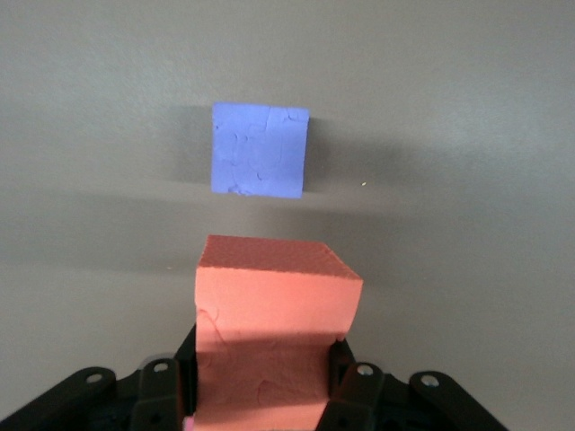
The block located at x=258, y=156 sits 23.0 centimeters from the camera.
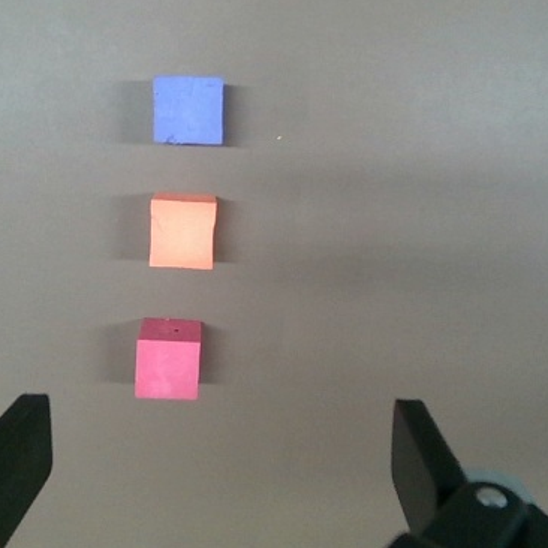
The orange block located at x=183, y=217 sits 53.1 centimeters from the camera.
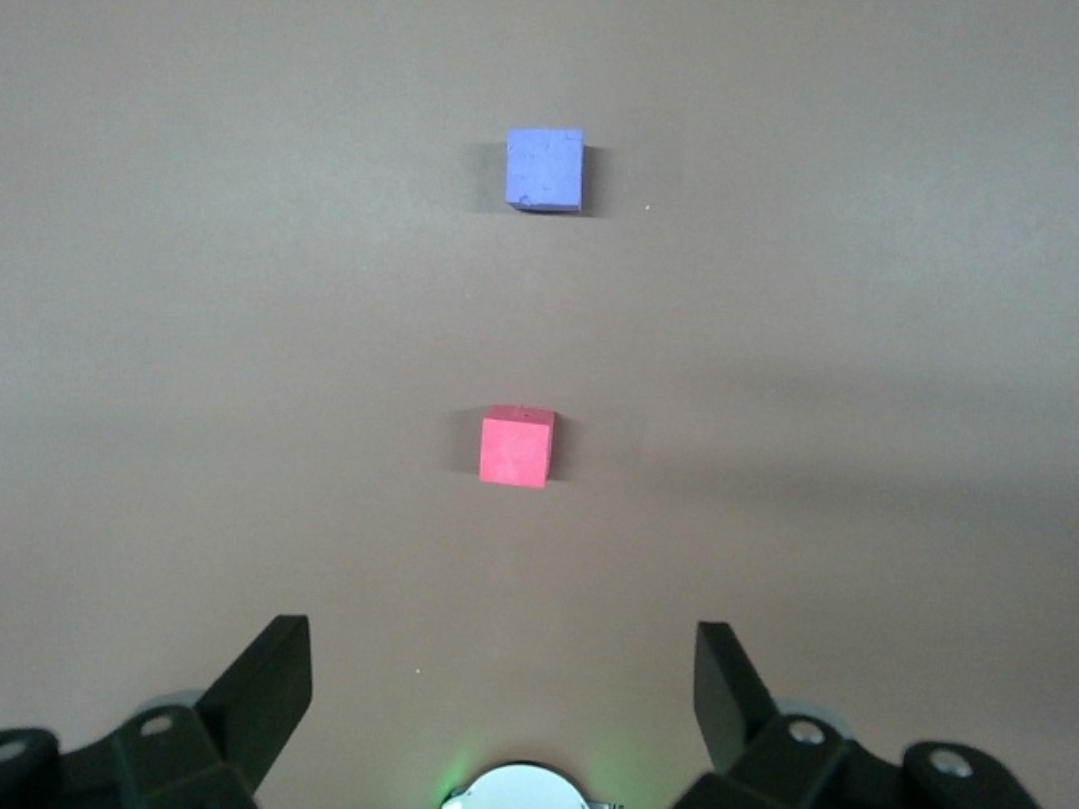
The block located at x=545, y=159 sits 53.0 centimeters from the camera.
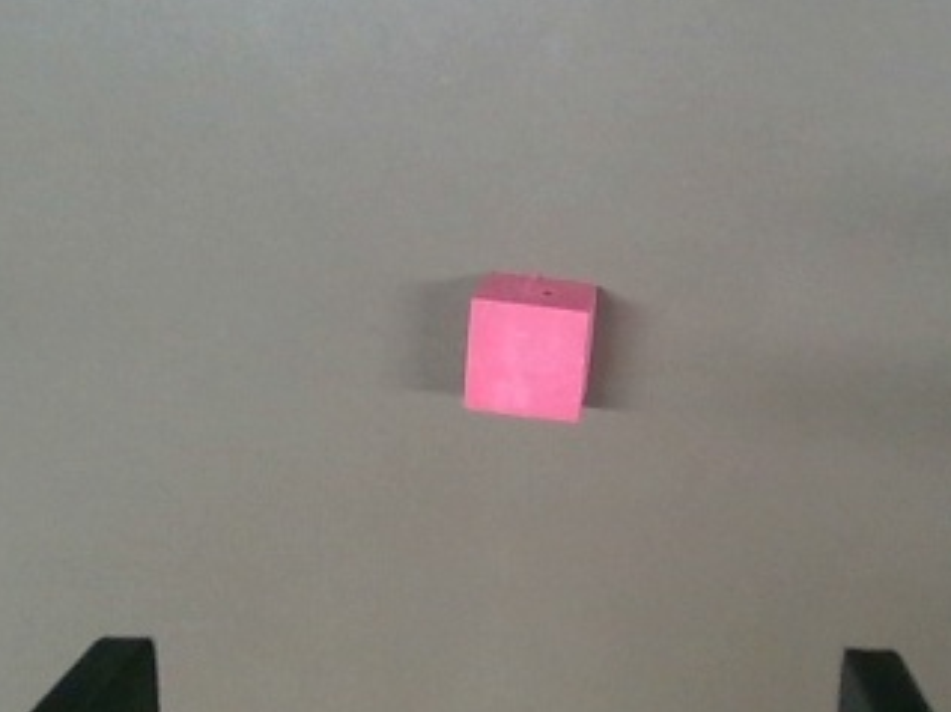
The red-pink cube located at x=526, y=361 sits 58.0 centimeters from the camera.
